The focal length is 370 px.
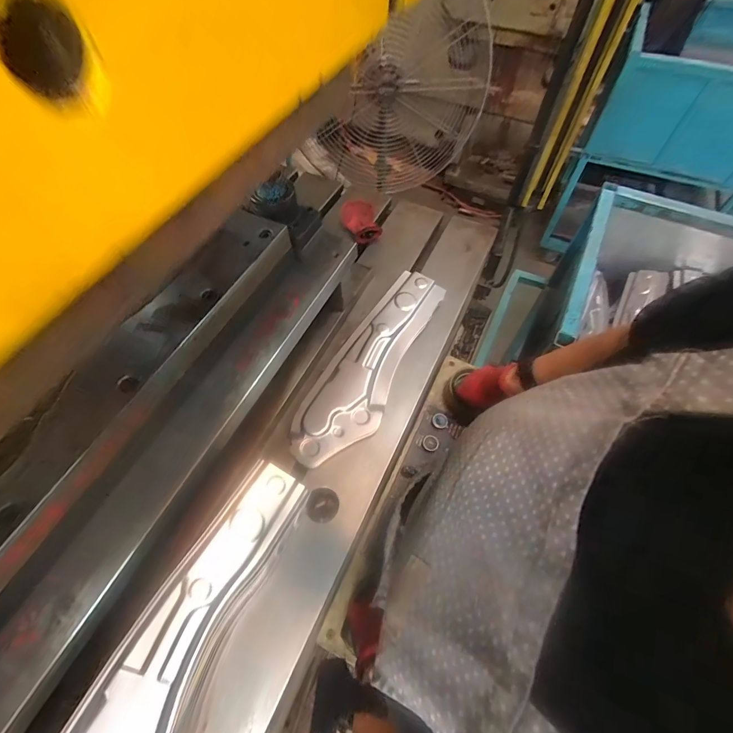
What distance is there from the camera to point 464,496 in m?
0.255

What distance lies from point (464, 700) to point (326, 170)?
2.811 meters

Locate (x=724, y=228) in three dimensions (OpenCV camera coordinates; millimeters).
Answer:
(950, -366, 984)

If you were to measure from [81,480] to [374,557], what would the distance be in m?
0.420

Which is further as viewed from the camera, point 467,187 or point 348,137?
point 467,187

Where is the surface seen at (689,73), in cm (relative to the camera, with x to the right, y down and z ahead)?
(118.9, -107.8, 137.0)

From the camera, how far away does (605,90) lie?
2.041m

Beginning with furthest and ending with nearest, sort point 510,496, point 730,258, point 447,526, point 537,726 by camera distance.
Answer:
point 730,258, point 447,526, point 510,496, point 537,726

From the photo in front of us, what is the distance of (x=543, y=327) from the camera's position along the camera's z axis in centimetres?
147.7

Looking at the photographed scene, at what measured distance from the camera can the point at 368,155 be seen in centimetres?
254.6

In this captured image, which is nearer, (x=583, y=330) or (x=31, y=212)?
(x=31, y=212)

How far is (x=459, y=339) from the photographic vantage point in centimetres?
106.8

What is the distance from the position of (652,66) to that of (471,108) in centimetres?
122.2

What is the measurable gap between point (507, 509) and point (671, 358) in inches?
5.05

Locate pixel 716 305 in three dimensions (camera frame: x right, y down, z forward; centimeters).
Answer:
(31.7, -5.5, 33.6)

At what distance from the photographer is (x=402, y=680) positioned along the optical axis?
214 millimetres

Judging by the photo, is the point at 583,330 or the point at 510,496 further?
the point at 583,330

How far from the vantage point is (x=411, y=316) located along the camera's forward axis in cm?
71.2

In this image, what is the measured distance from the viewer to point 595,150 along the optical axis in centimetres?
185.4

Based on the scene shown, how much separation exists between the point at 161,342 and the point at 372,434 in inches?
13.35

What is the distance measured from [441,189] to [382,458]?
8.273 feet

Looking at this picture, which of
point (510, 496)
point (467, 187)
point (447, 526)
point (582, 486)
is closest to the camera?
point (582, 486)

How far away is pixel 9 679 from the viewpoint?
1.163ft
